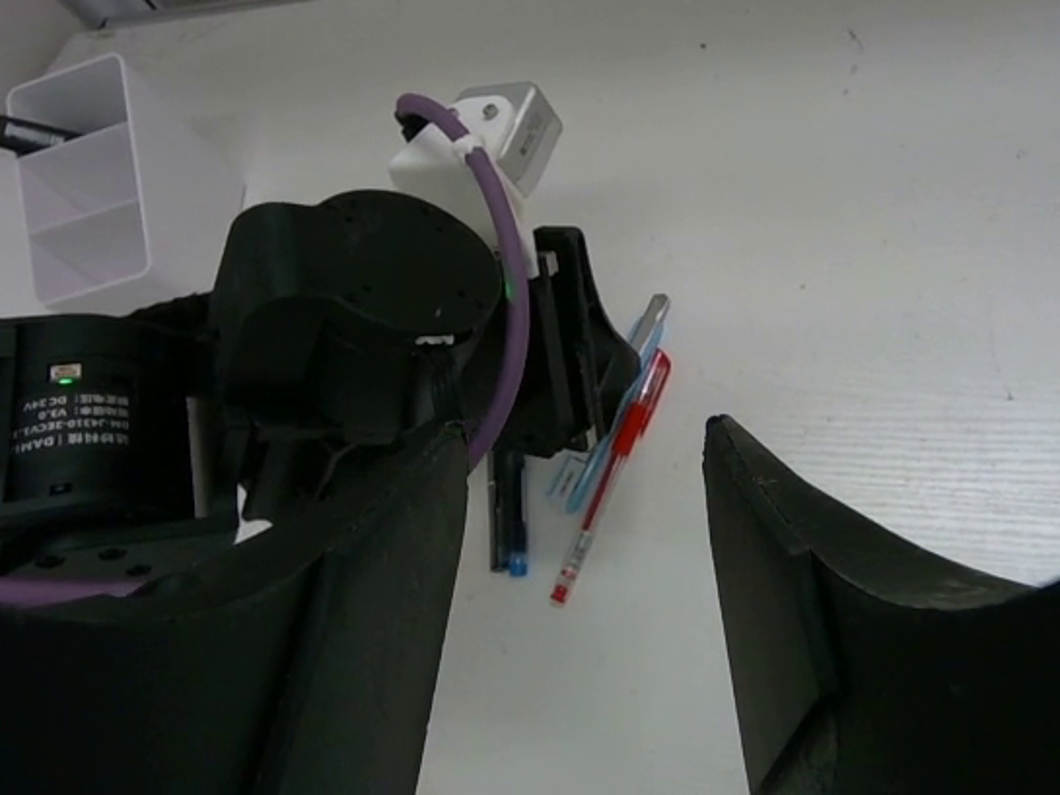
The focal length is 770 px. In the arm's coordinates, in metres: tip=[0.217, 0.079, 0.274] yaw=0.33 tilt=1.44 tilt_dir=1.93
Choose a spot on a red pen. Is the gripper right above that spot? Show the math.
Red pen: pixel (640, 411)
Spot straight below the gripper: (750, 657)
Offset right in the image ≈ -0.046 m
Offset up in the image ≈ 0.130 m
Image right, in the arm's axes = (cos(yaw), sin(yaw)) = (cos(0.33), sin(0.33)) = (0.946, 0.324)
Image up, in the arm's axes = (-sin(yaw), cos(yaw)) = (-0.324, 0.946)
Move = offset right * image right + offset up * image up = -0.046 * (0.946, 0.324) + 0.130 * (-0.324, 0.946) = (-0.086, 0.108) m
New position = tip + move = (0.217, 0.079) + (-0.086, 0.108) = (0.131, 0.187) m
Length of the move = sqrt((-0.086)^2 + 0.108^2) = 0.138 m
Lined up (within 0.02 m)? 0.138 >= 0.02, so no
